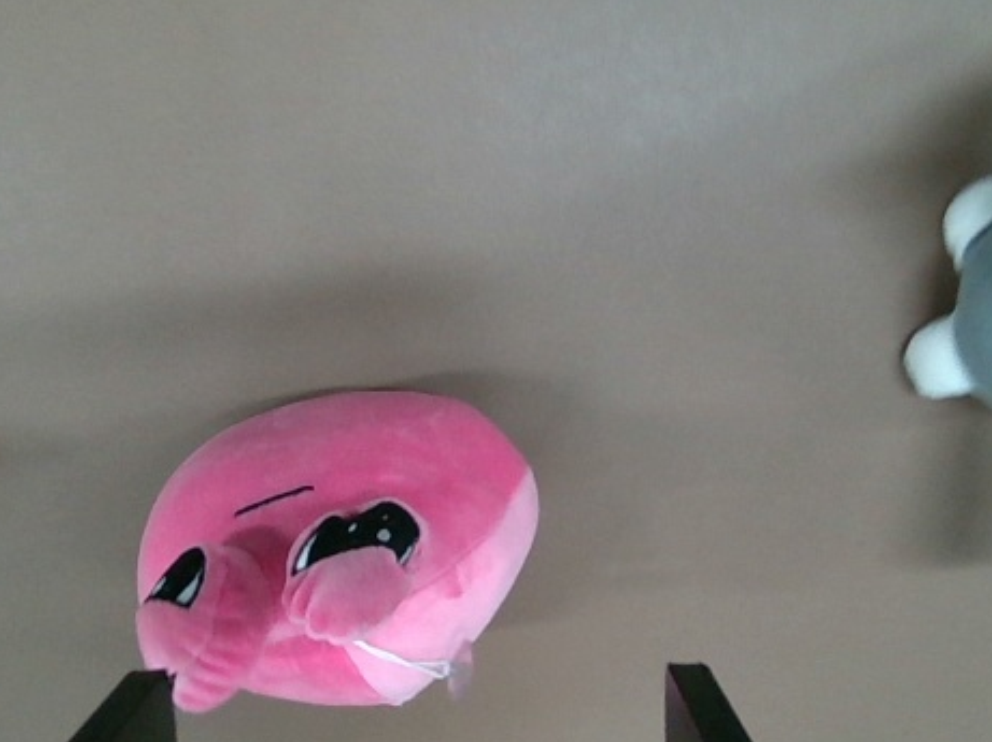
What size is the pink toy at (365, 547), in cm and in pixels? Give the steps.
Real span ≈ 16.8 cm
Edge pixels: (140, 556), (531, 542)
Span in the image = sqrt((531 - 140)^2 + (556 - 542)^2) = 391 px
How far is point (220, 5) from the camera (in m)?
0.410
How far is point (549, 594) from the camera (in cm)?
48.1
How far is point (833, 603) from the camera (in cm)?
48.0
